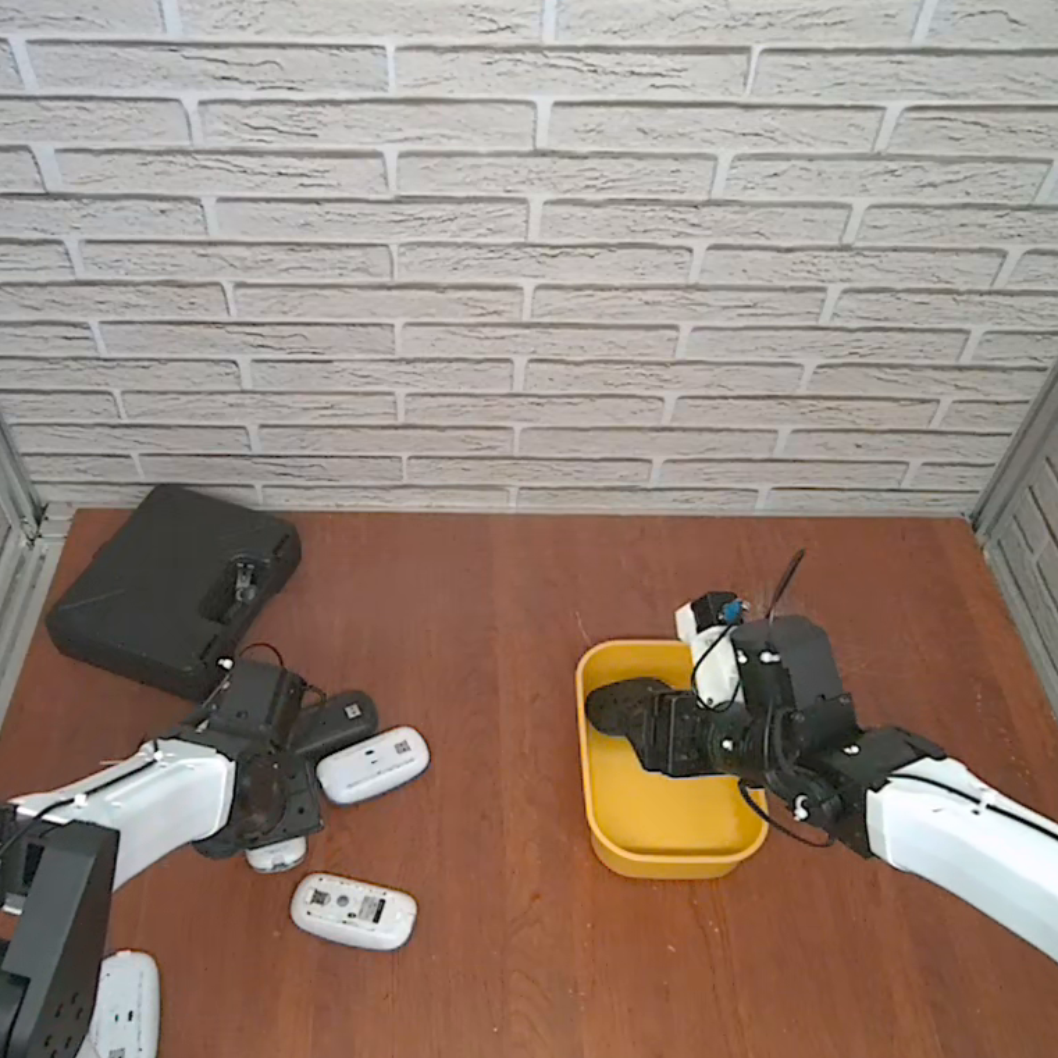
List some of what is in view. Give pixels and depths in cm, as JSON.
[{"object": "black carrying case", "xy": [163, 601], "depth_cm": 107.0}]
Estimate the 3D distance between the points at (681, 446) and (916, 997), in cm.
63.6
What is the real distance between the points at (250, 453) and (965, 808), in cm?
87.9
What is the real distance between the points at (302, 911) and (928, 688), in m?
0.694
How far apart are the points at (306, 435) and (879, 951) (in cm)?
80.5
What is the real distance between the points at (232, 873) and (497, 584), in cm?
44.7
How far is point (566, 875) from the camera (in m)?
0.943
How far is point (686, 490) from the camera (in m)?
1.248
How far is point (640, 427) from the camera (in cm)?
117.4
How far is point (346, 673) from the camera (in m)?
1.078
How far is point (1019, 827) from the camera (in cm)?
55.2
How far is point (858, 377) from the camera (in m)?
1.119
